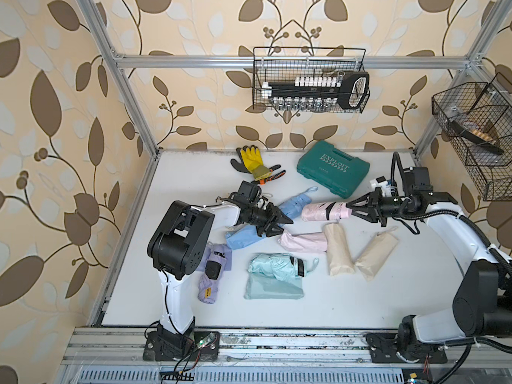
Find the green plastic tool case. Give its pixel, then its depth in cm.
(321, 163), 112.5 cm
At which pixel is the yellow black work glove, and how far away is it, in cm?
(249, 161), 115.9 cm
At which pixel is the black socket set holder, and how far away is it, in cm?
(348, 90), 85.3 cm
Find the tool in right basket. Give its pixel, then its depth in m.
(475, 136), 0.755 m
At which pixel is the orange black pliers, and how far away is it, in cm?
(272, 169), 114.7 cm
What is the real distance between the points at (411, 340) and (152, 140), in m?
1.154
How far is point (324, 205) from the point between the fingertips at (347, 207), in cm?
7.3
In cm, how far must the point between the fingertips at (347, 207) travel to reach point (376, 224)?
9.4
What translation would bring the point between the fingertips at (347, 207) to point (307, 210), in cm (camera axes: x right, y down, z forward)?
-11.2, 1.6, 5.4
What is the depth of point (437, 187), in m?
1.157
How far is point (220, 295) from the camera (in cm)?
85.7
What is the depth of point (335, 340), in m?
0.767
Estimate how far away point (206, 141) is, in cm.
121.9
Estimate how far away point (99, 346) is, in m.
0.770
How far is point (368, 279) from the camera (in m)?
0.870
